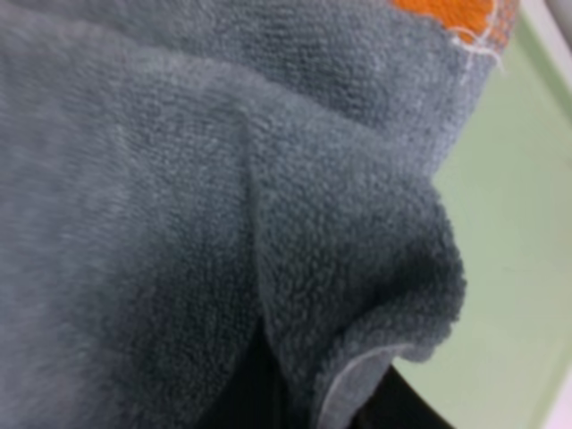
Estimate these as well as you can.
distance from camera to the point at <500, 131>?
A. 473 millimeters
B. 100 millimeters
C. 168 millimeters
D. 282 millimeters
D. 282 millimeters
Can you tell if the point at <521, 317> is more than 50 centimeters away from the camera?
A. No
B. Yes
A. No
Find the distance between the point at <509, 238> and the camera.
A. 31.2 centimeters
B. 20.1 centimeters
A. 31.2 centimeters
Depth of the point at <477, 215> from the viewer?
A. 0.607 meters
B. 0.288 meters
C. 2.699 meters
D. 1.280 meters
B. 0.288 meters
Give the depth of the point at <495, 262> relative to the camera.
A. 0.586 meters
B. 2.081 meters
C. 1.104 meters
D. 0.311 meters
D. 0.311 meters
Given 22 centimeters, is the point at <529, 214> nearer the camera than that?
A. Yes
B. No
B. No
